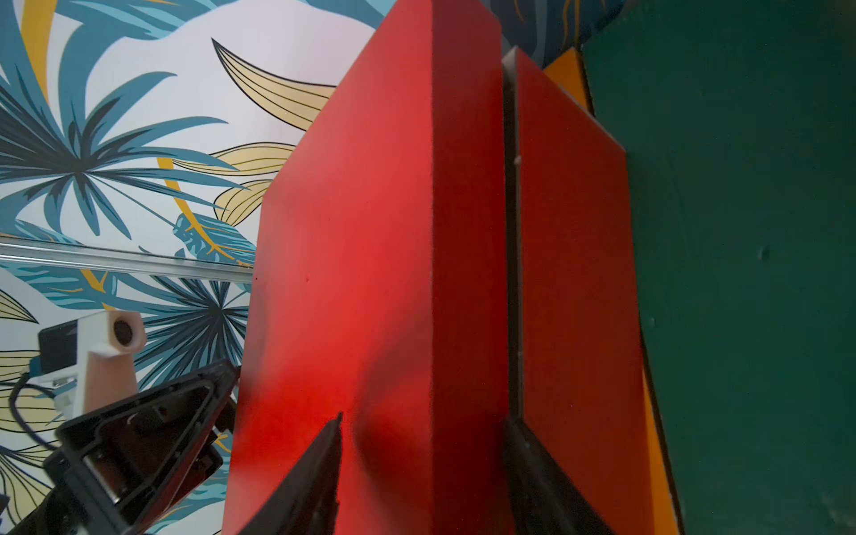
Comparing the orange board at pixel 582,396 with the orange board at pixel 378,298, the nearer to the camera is the orange board at pixel 378,298.
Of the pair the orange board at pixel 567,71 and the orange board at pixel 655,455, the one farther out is the orange board at pixel 567,71.
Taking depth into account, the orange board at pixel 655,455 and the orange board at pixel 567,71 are twenty-four centimetres apart.
